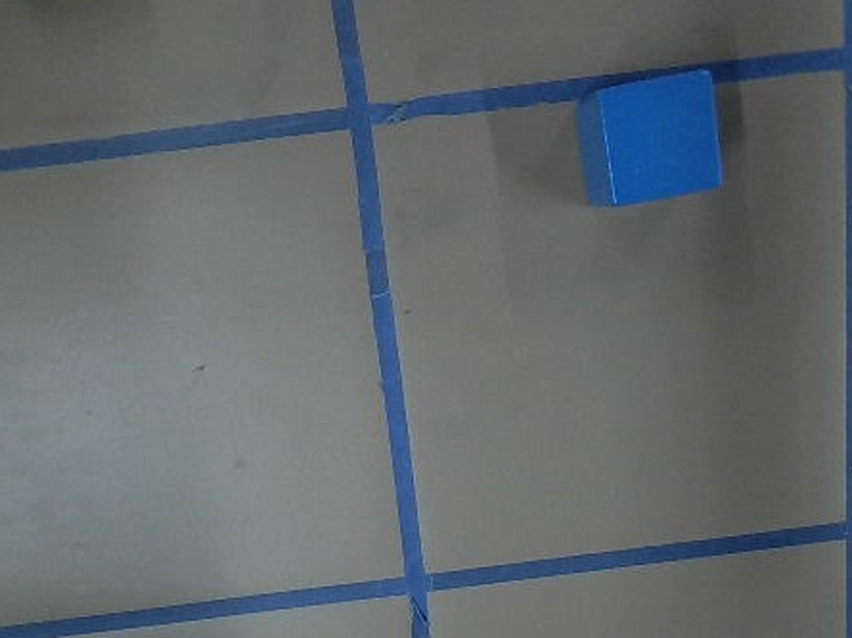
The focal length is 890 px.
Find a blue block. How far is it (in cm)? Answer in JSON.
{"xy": [648, 135], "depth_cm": 37.9}
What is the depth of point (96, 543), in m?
0.463
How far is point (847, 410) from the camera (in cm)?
46.4
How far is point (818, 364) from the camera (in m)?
0.457
